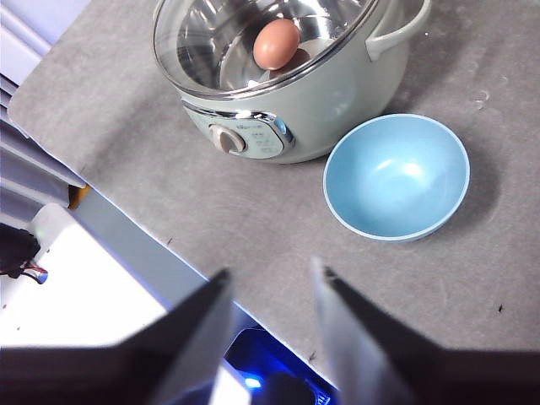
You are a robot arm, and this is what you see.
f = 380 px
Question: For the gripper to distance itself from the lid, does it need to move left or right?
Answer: right

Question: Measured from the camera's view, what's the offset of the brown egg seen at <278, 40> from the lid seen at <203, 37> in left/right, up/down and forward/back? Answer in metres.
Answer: right 0.086 m; down 0.015 m; back 0.030 m

